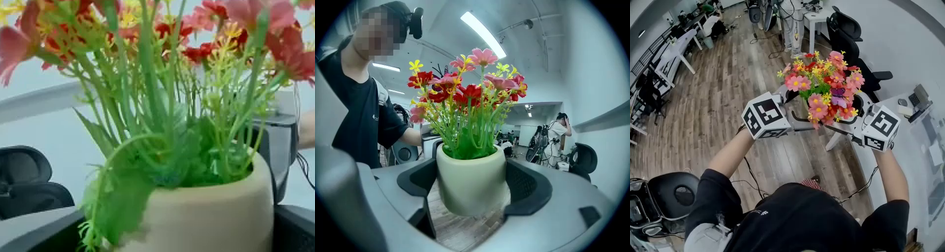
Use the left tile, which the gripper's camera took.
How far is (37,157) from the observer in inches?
25.46

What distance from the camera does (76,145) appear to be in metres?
1.355

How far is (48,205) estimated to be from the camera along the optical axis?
583 mm

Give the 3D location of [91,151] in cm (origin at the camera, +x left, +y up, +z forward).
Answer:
(52.3, -19.8, 135.9)

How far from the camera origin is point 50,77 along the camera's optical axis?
1.174m

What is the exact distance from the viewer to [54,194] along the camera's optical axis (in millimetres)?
590

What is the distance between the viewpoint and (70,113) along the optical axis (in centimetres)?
133.6

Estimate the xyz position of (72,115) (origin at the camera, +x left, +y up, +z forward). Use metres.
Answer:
(0.676, 0.078, 1.337)

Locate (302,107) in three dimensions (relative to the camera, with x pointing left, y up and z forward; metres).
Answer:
(-1.443, 0.182, 1.360)

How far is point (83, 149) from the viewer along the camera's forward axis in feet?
4.455

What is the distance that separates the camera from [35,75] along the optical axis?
3.842ft

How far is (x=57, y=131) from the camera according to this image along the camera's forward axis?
4.411ft
